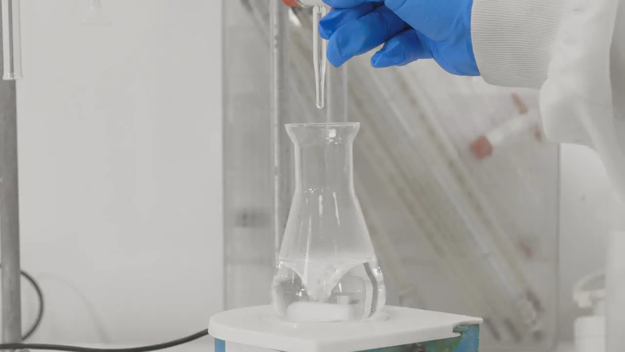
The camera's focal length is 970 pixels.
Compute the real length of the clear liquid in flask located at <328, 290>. 79 millimeters
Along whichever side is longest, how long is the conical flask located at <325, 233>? 141 millimeters
